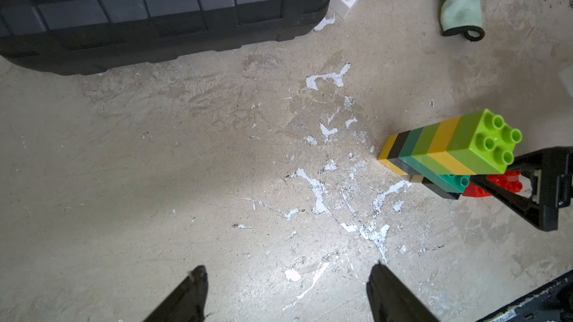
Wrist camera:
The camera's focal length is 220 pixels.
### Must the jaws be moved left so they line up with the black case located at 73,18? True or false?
true

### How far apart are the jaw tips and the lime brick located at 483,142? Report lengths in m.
0.147 metres

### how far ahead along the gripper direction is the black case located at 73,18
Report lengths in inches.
4.6 inches

